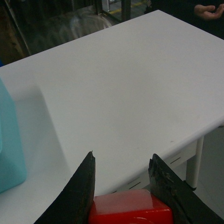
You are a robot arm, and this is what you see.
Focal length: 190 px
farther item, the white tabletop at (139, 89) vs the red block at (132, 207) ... the white tabletop
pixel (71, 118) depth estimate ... 40.2 cm
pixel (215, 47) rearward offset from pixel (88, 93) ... 7.8 cm
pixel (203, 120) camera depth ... 37.1 cm
